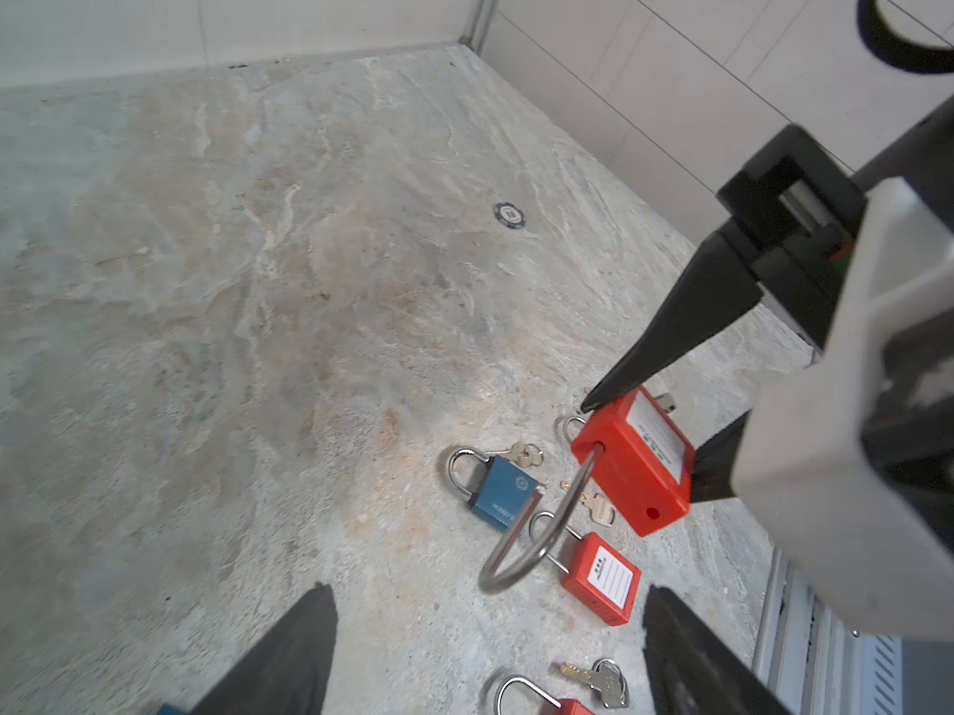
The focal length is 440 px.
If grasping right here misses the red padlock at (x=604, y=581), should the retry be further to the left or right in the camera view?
right

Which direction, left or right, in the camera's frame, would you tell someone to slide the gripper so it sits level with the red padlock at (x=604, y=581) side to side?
right

